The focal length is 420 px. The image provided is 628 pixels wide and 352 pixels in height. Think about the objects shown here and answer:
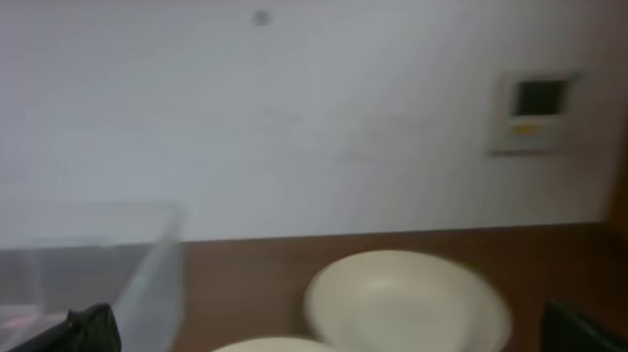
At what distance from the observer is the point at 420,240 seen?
26.42 inches

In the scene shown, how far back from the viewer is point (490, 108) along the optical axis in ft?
2.08

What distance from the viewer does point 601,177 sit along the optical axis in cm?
69.5

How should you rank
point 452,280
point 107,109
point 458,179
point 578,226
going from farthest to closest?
point 578,226 > point 458,179 > point 107,109 > point 452,280

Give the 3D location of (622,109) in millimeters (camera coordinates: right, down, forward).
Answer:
(494, -106, 656)

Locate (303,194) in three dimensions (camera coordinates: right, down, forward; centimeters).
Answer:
(-1.7, 2.9, 65.7)

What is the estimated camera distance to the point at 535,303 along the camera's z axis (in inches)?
20.48

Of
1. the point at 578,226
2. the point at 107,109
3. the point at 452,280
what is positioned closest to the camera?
the point at 452,280

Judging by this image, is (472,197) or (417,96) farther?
(472,197)

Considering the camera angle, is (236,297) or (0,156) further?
(0,156)

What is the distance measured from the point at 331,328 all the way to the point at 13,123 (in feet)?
1.69

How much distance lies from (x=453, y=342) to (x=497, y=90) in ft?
1.24

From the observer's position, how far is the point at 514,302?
523 mm

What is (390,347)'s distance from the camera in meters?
0.45

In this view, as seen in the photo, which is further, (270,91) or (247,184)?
(247,184)

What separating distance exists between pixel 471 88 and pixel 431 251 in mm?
255

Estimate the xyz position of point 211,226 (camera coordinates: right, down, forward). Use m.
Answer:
(-0.161, 0.080, 0.662)

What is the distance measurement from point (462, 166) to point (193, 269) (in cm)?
44.0

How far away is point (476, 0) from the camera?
0.58m

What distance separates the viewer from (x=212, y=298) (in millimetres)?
532

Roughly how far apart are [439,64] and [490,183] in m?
0.22

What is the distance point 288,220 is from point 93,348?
1.913ft

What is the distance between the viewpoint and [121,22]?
21.63 inches
